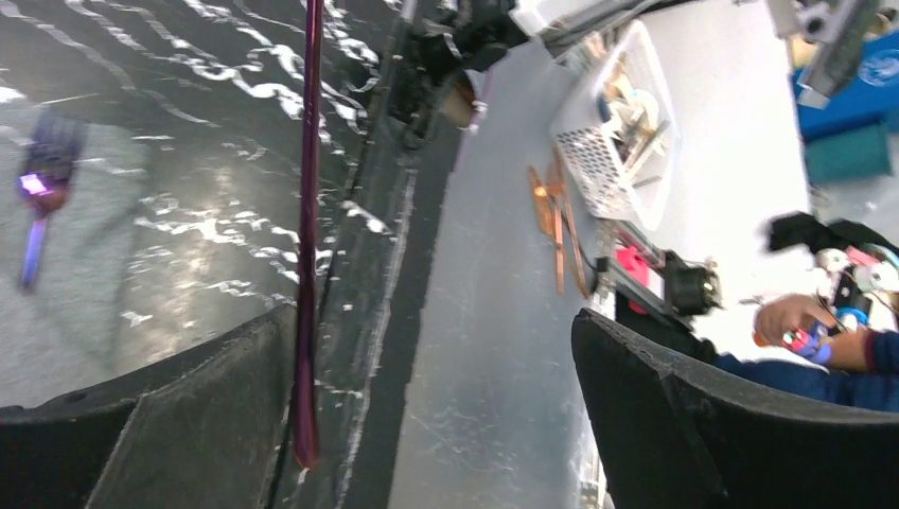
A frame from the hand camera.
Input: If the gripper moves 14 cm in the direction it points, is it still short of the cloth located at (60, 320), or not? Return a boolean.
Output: False
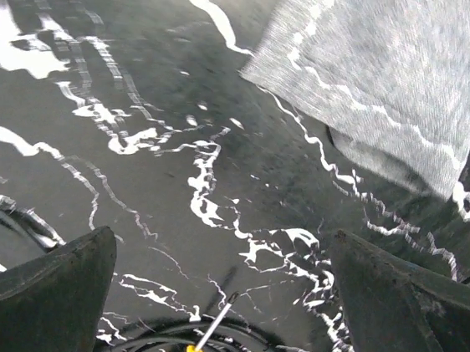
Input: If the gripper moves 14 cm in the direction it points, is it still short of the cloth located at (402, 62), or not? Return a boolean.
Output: False
